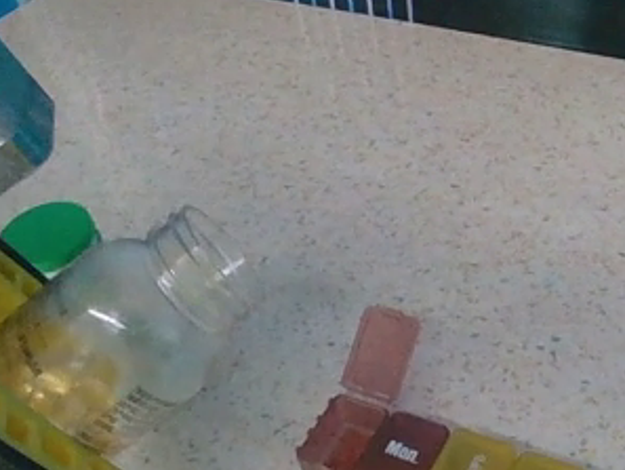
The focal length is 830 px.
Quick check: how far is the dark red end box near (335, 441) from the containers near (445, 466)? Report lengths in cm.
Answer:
Approximately 4.9 centimeters.
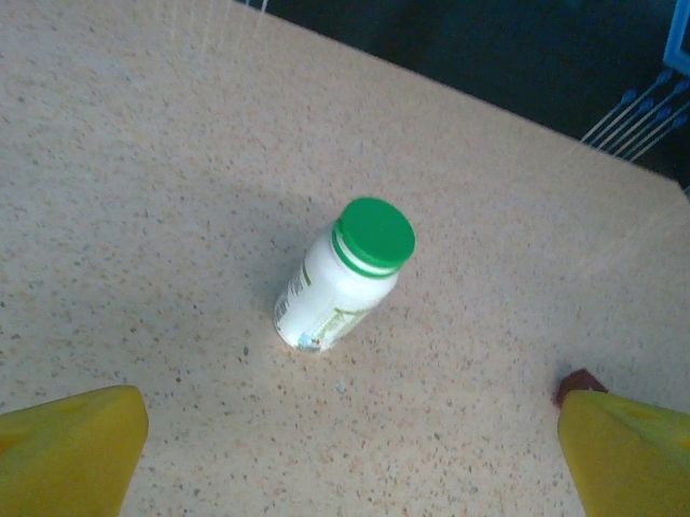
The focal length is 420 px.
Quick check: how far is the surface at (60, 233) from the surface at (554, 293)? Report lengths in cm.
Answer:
Approximately 41.3 centimeters.
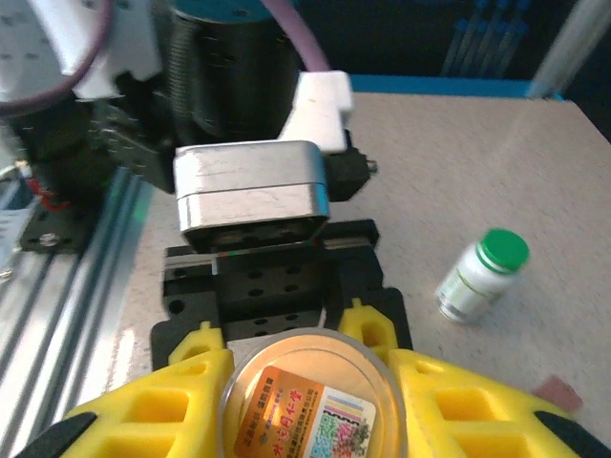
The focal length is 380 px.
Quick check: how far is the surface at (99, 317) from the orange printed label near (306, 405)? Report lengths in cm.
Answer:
Approximately 35.8 centimeters.
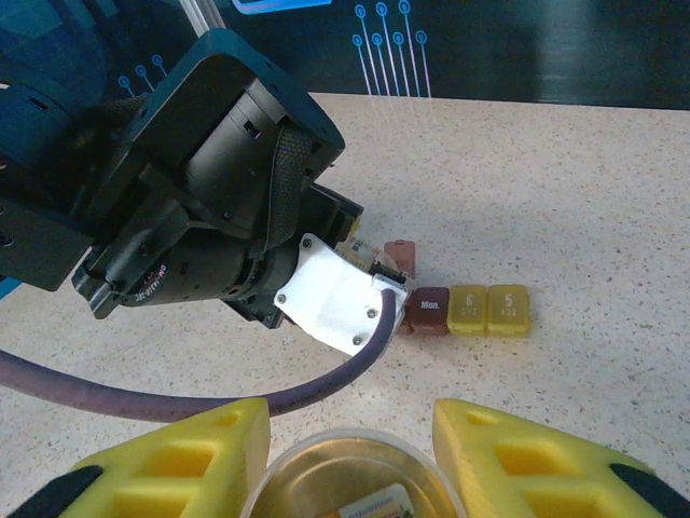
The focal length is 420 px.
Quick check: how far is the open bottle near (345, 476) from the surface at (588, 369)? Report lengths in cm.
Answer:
Approximately 27.3 centimeters.
